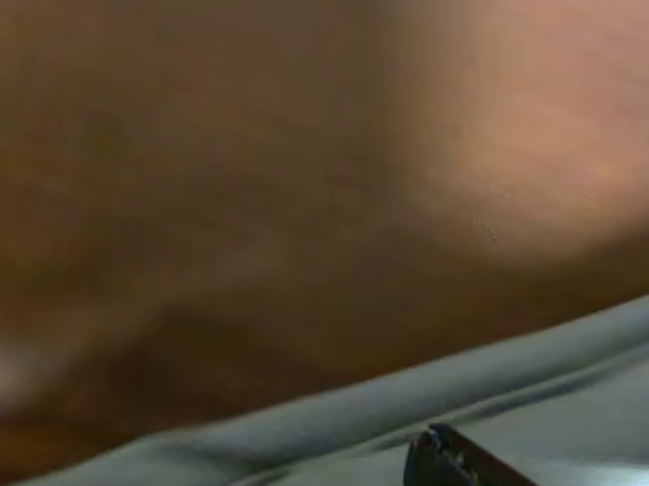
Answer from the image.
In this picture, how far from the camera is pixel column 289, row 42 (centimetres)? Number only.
12.7
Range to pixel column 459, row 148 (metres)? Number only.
0.145
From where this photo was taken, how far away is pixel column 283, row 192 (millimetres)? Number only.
129
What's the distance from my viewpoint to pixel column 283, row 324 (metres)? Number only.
0.132
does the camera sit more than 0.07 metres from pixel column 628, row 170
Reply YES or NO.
YES
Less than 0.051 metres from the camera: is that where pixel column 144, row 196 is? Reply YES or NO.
NO
